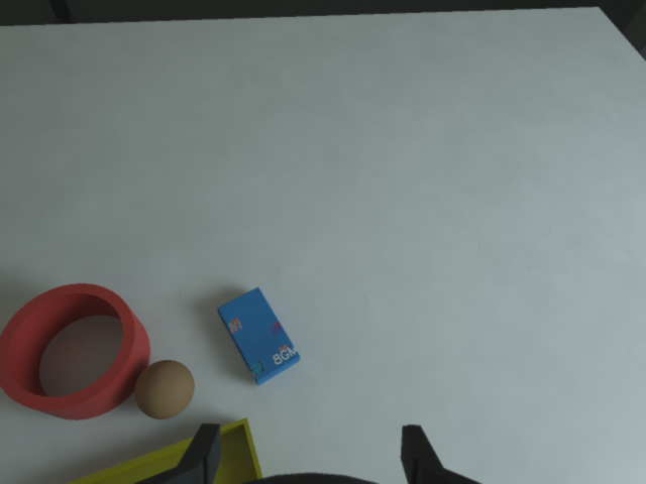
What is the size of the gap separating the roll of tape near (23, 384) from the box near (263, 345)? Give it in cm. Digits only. 6.0
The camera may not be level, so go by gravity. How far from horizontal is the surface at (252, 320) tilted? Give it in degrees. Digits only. 0
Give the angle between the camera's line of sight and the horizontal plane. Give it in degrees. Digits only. 59
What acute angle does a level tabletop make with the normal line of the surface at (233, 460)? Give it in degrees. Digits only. 90
